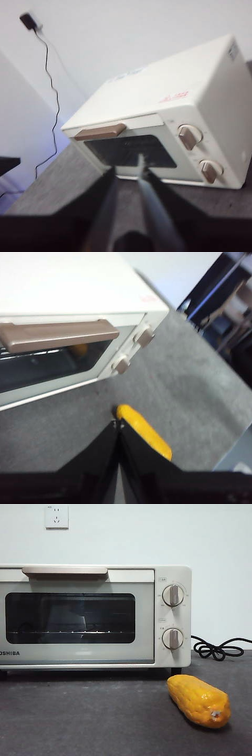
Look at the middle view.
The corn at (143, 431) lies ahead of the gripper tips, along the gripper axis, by 26.9 cm.
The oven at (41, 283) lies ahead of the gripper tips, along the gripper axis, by 16.4 cm.
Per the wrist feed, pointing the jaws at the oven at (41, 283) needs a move up.
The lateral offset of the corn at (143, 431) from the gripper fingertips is 4.5 cm to the right.
